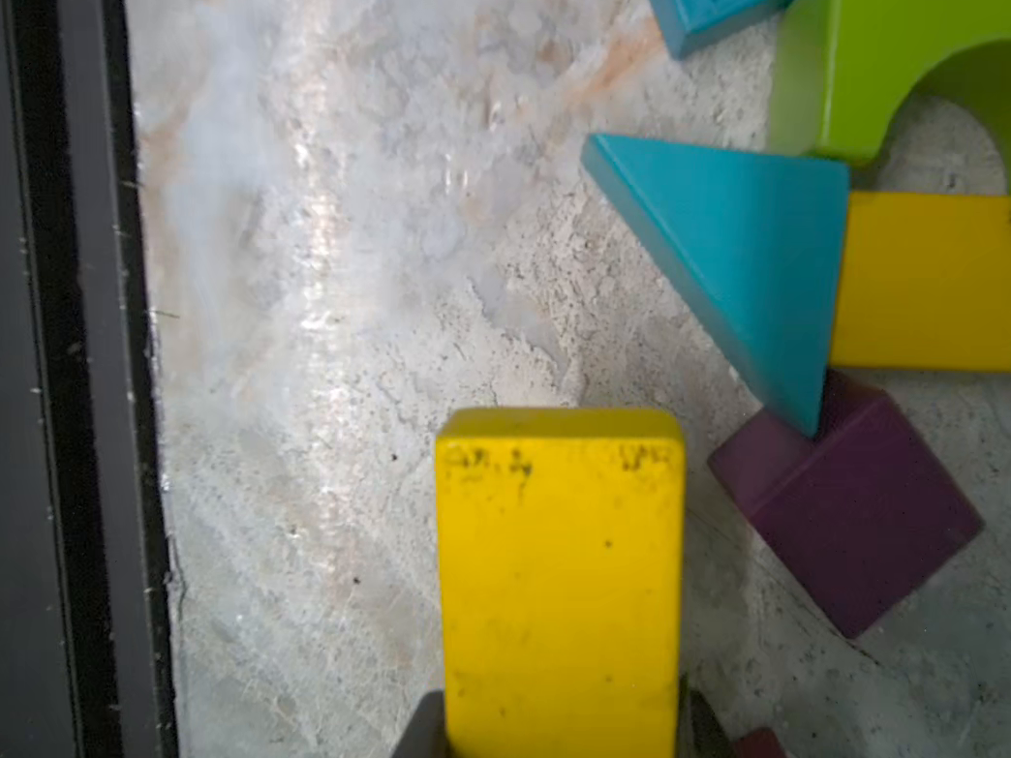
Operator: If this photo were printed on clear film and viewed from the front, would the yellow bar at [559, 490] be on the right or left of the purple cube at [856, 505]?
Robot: left
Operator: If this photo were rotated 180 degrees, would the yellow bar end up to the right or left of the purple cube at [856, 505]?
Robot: right
